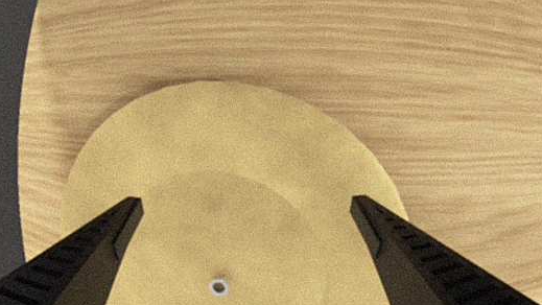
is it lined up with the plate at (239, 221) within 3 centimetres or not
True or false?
false
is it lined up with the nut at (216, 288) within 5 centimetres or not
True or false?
false
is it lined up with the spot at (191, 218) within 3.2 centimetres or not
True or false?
false
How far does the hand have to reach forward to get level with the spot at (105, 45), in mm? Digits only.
132
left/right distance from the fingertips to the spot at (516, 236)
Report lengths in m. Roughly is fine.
right: 0.21
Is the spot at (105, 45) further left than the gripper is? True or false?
true
